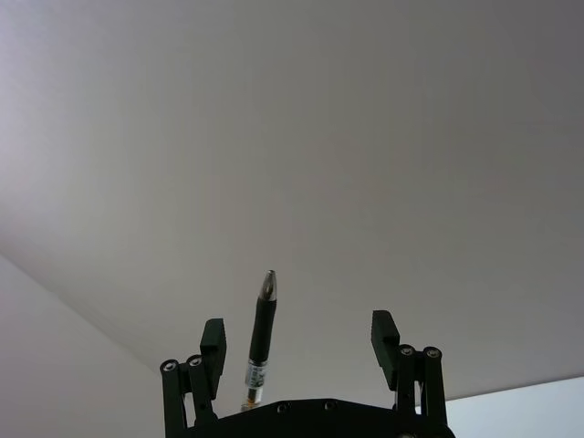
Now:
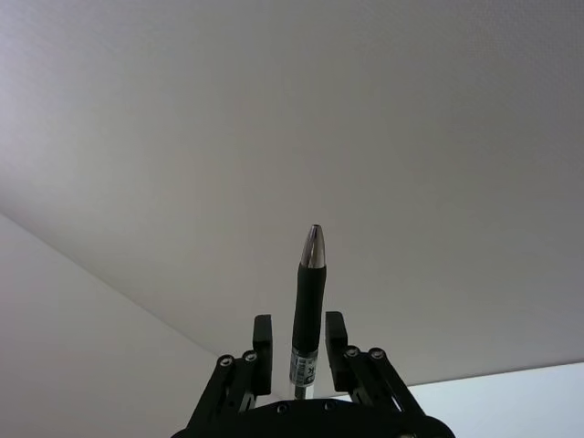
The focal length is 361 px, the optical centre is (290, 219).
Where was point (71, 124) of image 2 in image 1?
[68, 161]
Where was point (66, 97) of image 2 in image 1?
[69, 139]
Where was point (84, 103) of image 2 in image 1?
[85, 146]
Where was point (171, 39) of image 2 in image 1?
[171, 111]
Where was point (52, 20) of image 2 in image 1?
[71, 81]
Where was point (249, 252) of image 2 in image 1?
[217, 285]
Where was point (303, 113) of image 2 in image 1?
[272, 178]
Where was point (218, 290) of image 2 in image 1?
[184, 319]
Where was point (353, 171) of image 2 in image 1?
[309, 225]
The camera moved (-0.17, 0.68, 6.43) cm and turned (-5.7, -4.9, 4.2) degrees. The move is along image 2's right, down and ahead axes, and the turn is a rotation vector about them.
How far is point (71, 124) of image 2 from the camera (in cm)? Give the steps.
Match in image 1: (68, 161)
Lens distortion: small
Corrected for the turn = (68, 161) rotated by (5.7, 4.9, -4.2) degrees = (100, 142)
Disparity in x = 100 − 71 = 29 px
Pixels from centre = 100 − 290 = -190 px
Depth = (focal length × move right − pixels from centre × move ahead) / disparity = (361 × (-0.17) − (-190) × 6.43) / 29 = (-61.37 − (-1221.7)) / 29 = 1160.33 / 29 = 40.0 cm
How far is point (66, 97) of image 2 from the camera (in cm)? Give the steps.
Match in image 1: (69, 139)
Lens distortion: small
Corrected for the turn = (69, 139) rotated by (5.7, 4.9, -4.2) degrees = (98, 120)
Disparity in x = 98 − 66 = 32 px
Pixels from centre = 98 − 290 = -192 px
Depth = (focal length × move right − pixels from centre × move ahead) / disparity = (361 × (-0.17) − (-192) × 6.43) / 32 = (-61.37 − (-1234.56)) / 32 = 1173.19 / 32 = 36.7 cm
